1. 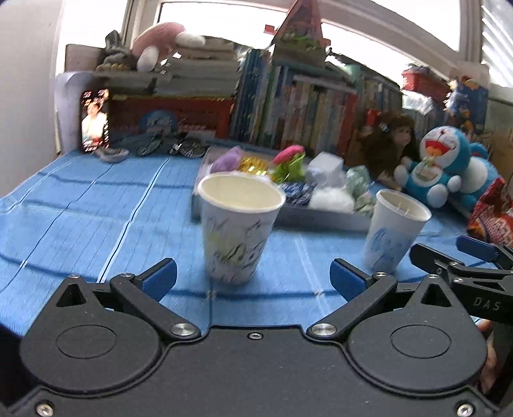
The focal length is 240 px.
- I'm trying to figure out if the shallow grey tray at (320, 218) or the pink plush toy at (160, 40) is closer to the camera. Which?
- The shallow grey tray
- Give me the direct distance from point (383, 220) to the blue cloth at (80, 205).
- 41.7 centimetres
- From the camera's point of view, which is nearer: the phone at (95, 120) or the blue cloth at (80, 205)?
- The blue cloth
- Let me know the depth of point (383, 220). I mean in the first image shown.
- 26.2 centimetres
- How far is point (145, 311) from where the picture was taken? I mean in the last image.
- 6.6 centimetres
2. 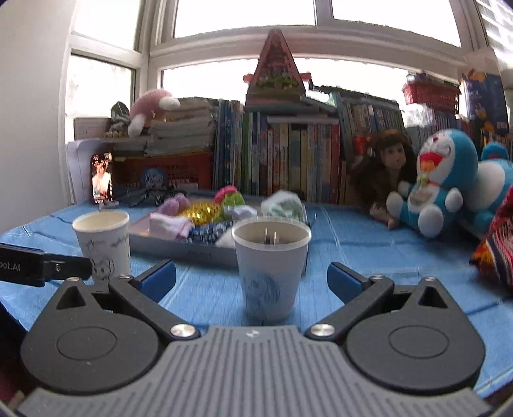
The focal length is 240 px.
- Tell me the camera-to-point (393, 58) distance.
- 65.0 centimetres
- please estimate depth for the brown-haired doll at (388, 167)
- 52.4 centimetres
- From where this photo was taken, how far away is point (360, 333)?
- 5.2 centimetres
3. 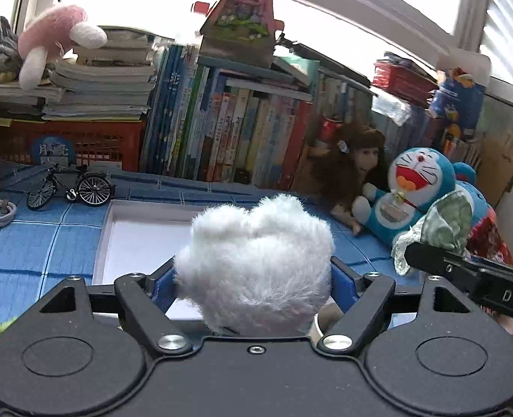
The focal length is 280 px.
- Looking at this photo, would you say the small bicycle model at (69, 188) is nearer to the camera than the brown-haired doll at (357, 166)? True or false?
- True
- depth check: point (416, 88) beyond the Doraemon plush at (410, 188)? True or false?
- True
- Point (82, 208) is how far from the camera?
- 43.3 centimetres
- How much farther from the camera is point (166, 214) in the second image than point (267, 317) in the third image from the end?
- 22.3 centimetres
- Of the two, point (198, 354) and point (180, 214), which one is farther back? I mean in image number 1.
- Point (180, 214)
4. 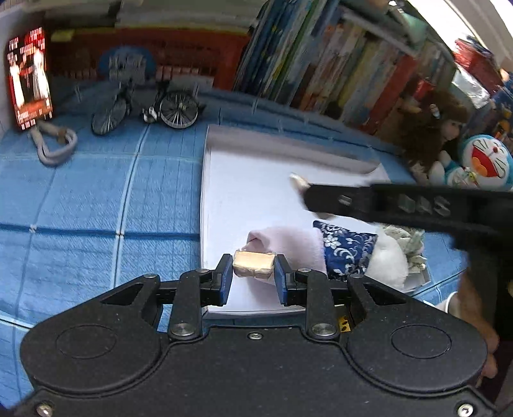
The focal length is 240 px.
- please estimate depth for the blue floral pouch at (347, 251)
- 23.7 centimetres
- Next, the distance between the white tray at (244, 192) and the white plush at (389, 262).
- 19.5 centimetres
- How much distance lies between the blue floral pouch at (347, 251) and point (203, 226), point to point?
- 15.2 centimetres
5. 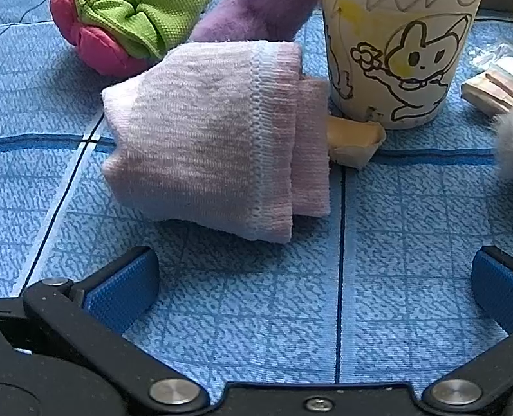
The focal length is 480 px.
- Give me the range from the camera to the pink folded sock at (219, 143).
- 14.6 centimetres
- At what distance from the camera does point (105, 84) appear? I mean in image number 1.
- 50.9 centimetres
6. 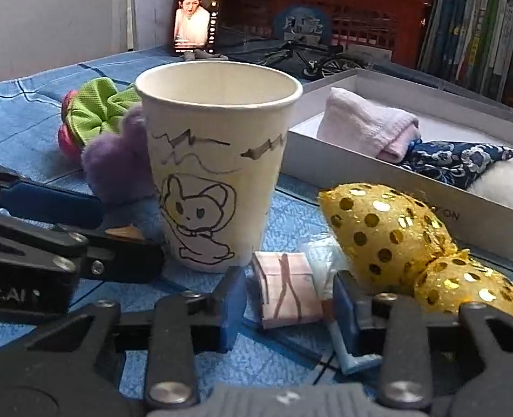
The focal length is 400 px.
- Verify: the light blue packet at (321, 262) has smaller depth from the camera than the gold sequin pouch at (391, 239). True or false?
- False
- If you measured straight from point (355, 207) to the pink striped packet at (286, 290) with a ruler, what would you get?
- 4.8 centimetres
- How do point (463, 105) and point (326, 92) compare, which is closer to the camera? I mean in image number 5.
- Point (326, 92)
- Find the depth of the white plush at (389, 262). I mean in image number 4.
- 24.3 centimetres
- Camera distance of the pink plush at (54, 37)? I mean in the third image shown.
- 34.0 centimetres
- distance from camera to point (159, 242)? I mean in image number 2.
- 33.6 centimetres
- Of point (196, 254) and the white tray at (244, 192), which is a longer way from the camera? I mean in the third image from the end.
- The white tray at (244, 192)
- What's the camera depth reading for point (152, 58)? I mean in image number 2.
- 83.5 centimetres
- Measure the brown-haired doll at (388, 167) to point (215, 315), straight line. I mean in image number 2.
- 52.0 centimetres
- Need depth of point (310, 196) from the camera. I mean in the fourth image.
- 13.7 centimetres
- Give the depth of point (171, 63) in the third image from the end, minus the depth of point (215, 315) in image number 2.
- 9.5 centimetres
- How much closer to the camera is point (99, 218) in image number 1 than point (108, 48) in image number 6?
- 27.3 centimetres
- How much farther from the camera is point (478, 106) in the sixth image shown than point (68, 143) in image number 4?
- 13.4 centimetres
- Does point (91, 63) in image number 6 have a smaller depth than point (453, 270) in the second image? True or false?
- False
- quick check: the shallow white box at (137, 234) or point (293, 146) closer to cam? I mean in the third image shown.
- The shallow white box at (137, 234)
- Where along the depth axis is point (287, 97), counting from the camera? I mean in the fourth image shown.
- 46.1 centimetres
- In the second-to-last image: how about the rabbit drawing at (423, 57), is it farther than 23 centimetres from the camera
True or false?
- False
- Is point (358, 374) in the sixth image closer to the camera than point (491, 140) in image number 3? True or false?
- True
